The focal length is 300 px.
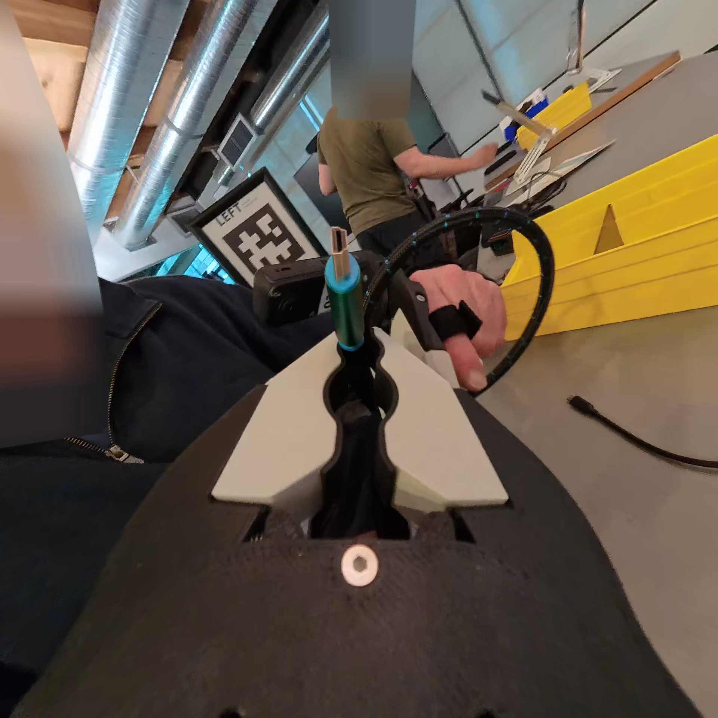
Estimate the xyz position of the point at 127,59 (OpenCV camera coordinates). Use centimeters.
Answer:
(-169.6, -219.8, 220.9)

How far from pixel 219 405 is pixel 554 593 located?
33.5cm

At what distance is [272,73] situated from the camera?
4.056 metres

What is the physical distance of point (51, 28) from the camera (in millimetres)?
2104

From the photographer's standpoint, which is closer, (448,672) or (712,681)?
(448,672)

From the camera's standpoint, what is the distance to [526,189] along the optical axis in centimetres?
116.0

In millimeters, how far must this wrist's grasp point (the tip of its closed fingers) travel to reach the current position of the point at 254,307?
108

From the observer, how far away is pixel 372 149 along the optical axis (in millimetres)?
1333

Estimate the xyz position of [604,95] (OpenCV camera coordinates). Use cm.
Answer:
(110.1, -118.1, 135.1)

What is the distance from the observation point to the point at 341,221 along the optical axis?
3926 mm

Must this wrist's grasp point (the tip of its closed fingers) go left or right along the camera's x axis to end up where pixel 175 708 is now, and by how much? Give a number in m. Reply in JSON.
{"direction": "left", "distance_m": 0.023}

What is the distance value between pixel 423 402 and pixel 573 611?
0.052m

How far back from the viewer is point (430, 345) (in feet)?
0.575

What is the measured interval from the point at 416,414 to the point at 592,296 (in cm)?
38.9

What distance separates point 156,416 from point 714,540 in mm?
443

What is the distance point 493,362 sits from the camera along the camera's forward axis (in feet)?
1.442

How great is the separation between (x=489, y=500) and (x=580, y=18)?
2.404m

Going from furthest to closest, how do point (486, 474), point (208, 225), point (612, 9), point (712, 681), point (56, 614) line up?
point (612, 9)
point (208, 225)
point (56, 614)
point (712, 681)
point (486, 474)

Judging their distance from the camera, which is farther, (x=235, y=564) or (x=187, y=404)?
(x=187, y=404)

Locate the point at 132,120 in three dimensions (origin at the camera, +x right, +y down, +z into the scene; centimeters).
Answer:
(-201.2, -212.2, 268.1)

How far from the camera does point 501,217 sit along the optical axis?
0.133 m

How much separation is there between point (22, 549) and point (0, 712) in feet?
0.322

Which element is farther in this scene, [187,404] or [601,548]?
[187,404]

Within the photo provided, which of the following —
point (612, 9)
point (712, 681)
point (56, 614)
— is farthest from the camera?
point (612, 9)

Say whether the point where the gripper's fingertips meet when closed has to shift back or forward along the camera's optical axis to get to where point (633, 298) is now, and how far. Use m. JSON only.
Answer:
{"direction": "forward", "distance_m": 0.186}

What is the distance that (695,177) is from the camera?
14.91 inches

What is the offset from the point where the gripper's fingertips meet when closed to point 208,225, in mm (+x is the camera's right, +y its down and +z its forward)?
(-376, -317, 597)
